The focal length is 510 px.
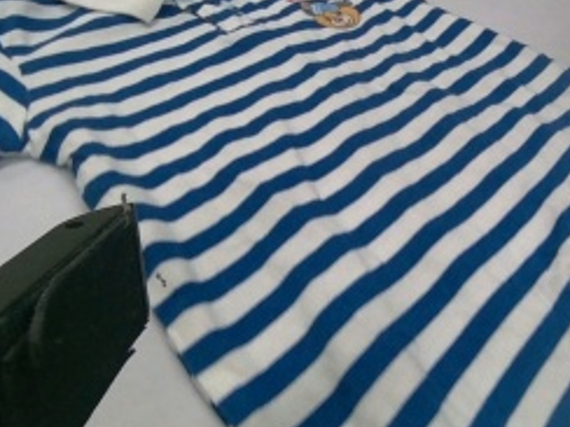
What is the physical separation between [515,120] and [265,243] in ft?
0.53

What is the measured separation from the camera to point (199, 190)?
0.21m

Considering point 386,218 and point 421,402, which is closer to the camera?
point 421,402

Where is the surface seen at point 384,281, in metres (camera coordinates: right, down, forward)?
(0.036, 0.025, 0.182)

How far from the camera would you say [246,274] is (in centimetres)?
18.2

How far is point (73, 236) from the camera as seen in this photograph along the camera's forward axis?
3.12 inches

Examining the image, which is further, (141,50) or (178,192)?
(141,50)

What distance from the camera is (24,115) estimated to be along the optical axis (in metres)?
0.23

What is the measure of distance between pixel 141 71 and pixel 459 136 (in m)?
0.16

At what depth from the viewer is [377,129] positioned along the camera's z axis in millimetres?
245

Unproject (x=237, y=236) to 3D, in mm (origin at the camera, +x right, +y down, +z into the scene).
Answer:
(-17, 9, 193)

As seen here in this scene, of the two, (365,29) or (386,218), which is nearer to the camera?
(386,218)

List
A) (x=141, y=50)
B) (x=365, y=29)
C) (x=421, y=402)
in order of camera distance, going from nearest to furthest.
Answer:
(x=421, y=402) < (x=141, y=50) < (x=365, y=29)

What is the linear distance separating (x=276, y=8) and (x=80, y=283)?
286 millimetres

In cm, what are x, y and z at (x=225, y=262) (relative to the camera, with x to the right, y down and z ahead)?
(-2.1, 1.8, 18.6)

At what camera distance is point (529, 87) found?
0.944 ft

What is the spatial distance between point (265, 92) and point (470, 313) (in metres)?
0.15

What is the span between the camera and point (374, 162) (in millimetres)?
228

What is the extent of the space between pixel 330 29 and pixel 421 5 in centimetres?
7.9

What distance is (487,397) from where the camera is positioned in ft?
0.51

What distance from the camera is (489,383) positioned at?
158 millimetres

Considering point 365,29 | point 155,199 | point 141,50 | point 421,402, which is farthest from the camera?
point 365,29

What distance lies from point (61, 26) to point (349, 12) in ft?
0.56
